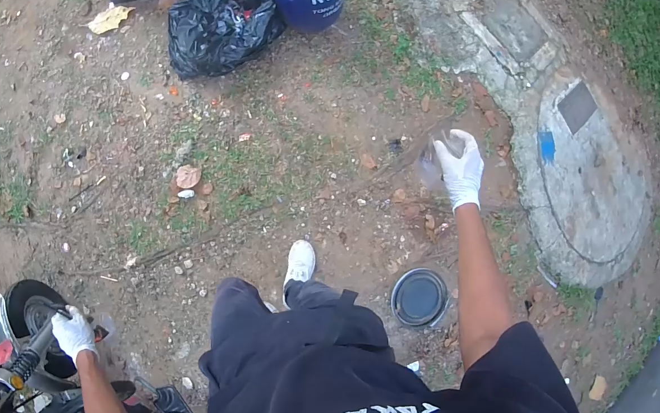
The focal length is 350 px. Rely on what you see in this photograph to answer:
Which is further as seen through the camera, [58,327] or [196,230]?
[196,230]

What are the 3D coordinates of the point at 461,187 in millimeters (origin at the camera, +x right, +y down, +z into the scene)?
(243, -31, 599)

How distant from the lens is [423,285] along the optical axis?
156.2 centimetres

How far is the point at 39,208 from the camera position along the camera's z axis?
141.7cm

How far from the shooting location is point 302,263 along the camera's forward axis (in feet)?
4.74

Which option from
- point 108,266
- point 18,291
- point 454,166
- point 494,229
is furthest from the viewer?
point 494,229

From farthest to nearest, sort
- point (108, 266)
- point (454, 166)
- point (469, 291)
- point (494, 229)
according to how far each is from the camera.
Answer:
point (494, 229) → point (108, 266) → point (454, 166) → point (469, 291)

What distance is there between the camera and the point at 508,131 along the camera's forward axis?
1633 mm

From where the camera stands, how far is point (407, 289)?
1.55m

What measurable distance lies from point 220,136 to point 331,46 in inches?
28.33

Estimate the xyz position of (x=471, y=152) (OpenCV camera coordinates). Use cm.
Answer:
(27.3, -9.8, 61.2)

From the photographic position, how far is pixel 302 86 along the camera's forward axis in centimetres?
157.5

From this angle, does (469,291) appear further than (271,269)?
No

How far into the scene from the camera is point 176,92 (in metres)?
1.55

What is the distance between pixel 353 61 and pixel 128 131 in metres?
1.21

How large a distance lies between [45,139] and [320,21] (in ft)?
5.48

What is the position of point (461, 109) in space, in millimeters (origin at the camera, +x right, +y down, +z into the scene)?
(688, -476, 1628)

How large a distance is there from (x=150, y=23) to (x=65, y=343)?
181.0cm

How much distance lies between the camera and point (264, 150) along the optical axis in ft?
5.02

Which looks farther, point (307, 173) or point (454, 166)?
point (307, 173)

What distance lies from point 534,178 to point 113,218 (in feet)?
7.02

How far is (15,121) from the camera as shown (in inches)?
56.78

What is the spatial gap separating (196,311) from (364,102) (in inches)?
50.34
